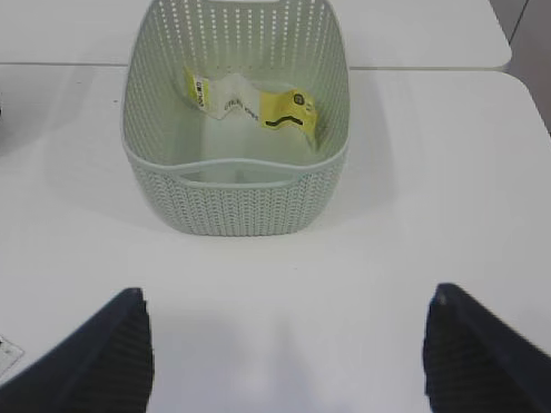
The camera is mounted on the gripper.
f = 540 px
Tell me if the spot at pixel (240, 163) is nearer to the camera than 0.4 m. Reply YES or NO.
YES.

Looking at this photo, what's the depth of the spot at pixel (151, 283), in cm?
Roughly 39.0 cm.

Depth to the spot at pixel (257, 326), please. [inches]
Roughly 14.6 in.

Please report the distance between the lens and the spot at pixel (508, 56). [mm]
Roughly 545 mm.

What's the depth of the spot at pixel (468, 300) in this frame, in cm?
Roughly 10.7 cm.

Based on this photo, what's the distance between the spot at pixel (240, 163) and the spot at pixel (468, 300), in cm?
Roughly 23.2 cm.

